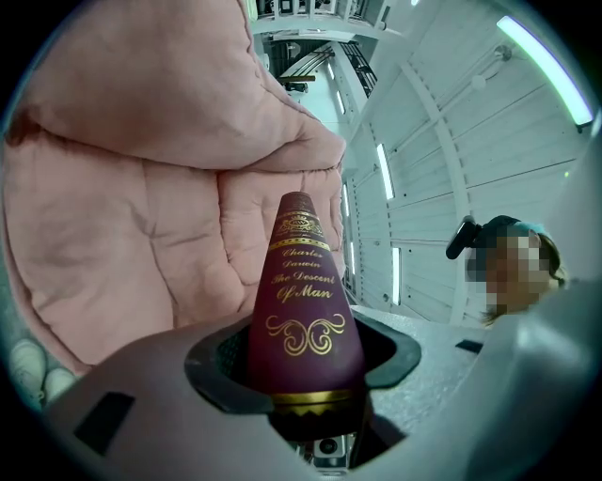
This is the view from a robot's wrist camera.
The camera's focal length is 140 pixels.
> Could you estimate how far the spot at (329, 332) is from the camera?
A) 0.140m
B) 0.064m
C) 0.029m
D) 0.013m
B
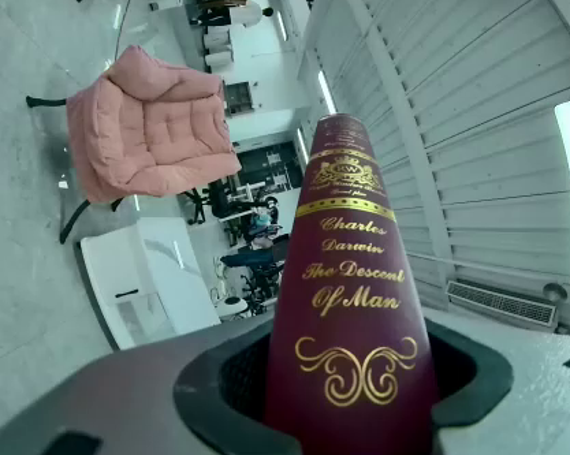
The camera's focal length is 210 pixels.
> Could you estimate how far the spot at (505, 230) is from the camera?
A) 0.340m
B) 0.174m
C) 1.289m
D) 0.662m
C
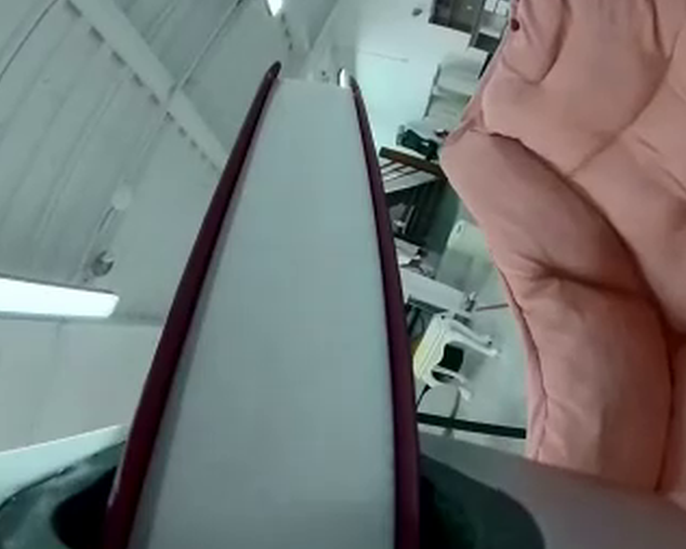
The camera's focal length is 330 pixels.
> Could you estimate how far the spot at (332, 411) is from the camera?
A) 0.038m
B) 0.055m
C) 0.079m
C
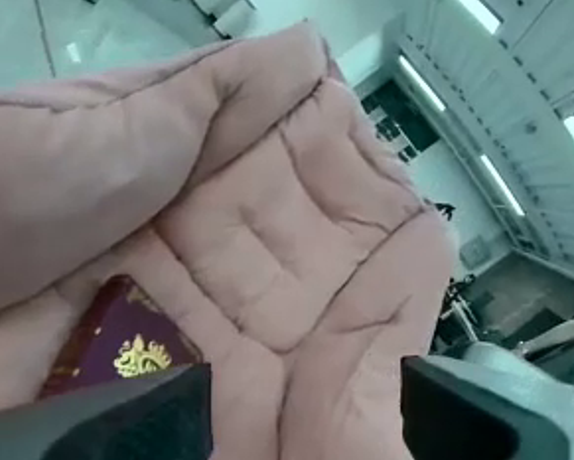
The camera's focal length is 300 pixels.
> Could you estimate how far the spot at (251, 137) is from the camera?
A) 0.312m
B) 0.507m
B
